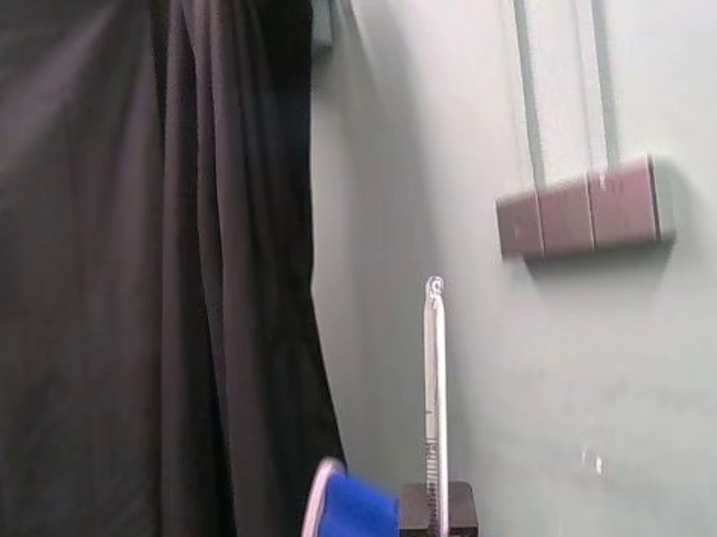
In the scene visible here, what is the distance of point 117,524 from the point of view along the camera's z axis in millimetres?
1152

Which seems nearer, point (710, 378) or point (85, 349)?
point (710, 378)

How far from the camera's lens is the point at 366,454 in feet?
4.49

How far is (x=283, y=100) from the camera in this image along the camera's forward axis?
48.44 inches

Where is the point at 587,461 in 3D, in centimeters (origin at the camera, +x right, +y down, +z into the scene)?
(31.1, 26.4, 78.4)

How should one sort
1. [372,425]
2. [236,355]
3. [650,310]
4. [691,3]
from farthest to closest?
1. [372,425]
2. [236,355]
3. [650,310]
4. [691,3]

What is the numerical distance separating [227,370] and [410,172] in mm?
494

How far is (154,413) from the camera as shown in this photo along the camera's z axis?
117.4cm

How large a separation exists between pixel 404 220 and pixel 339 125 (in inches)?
13.82

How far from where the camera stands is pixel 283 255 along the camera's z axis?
1.13 meters

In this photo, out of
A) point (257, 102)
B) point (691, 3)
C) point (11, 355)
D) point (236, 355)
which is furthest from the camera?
point (11, 355)

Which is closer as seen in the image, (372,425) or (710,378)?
(710,378)

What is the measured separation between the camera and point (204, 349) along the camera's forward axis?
44.54 inches

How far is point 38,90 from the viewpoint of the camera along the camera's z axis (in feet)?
4.09

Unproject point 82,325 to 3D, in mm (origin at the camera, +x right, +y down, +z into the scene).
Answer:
(-545, 114, 1219)

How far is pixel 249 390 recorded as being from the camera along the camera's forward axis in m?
1.02

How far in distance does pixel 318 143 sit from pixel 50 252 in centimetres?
64.4

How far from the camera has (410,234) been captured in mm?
1152

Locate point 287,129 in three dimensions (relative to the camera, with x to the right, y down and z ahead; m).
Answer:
(-0.138, -0.275, 1.204)

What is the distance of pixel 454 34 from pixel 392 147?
0.27 meters

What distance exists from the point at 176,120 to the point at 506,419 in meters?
0.82

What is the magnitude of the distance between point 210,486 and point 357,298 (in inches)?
19.80
